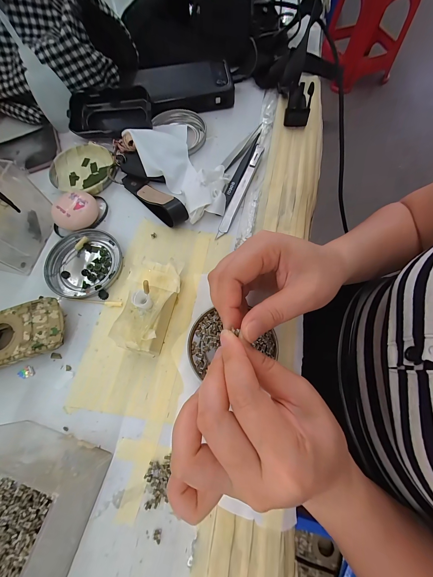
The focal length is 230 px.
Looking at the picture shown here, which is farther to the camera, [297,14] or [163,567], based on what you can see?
[297,14]

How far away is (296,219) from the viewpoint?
0.850ft

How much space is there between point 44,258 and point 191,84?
0.297 m

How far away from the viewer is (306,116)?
289 mm

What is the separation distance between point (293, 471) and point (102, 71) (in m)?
0.462

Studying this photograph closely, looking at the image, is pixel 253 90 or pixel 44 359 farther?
pixel 253 90

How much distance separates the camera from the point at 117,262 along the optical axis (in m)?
0.250

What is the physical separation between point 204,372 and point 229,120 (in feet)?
1.131

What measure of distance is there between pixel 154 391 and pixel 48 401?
0.312ft

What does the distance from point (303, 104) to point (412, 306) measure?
26.8 cm

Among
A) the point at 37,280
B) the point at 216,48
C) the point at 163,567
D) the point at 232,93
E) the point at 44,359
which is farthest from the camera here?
the point at 216,48

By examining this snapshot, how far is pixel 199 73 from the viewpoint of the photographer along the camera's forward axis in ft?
1.048

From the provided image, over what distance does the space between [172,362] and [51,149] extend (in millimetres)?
320

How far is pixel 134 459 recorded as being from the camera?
189 millimetres

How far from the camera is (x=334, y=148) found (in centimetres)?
112.2

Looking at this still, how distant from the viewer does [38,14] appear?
0.932 feet

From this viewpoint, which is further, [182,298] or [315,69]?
[315,69]

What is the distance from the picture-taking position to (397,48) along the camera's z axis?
4.471 ft

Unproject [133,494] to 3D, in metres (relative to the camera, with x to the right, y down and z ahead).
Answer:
(-0.065, 0.163, 0.180)

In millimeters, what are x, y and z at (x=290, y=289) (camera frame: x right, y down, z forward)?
(53, 1, 163)

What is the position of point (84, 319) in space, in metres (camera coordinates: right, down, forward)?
(-0.133, 0.031, 0.230)

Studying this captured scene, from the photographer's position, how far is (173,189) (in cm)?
27.6

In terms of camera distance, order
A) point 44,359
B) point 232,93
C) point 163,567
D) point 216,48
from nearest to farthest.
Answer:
point 163,567 → point 44,359 → point 232,93 → point 216,48
